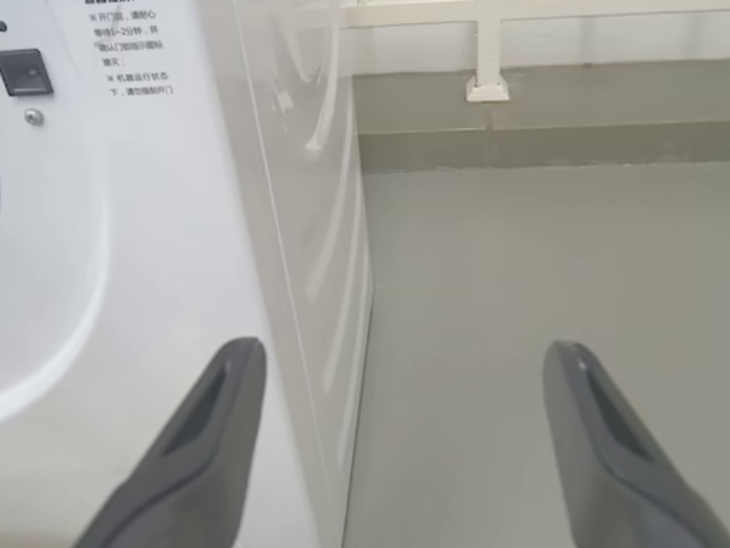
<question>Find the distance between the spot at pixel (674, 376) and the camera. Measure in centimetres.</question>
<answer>77.5</answer>
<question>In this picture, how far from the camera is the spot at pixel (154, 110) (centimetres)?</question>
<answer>33.1</answer>
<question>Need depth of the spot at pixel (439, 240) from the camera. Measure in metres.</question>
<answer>1.046</answer>
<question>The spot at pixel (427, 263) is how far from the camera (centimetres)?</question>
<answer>99.8</answer>
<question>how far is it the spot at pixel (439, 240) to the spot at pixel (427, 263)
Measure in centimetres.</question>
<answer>6.2</answer>
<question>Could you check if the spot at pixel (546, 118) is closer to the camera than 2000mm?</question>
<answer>Yes</answer>
